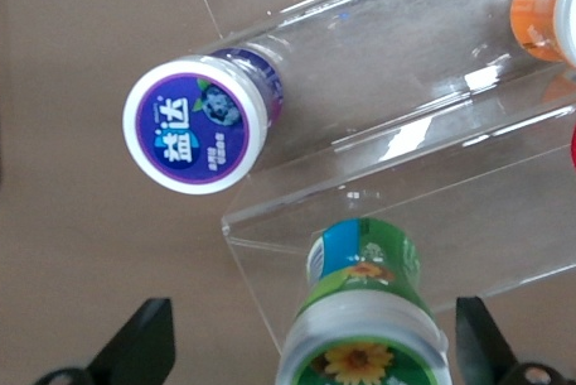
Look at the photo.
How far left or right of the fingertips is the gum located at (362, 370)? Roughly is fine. Something like 14 mm right.
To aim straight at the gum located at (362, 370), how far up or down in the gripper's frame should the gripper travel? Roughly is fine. The gum located at (362, 370) is 15 mm down.
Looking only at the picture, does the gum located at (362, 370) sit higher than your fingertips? No.
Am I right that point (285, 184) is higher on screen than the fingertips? Yes.
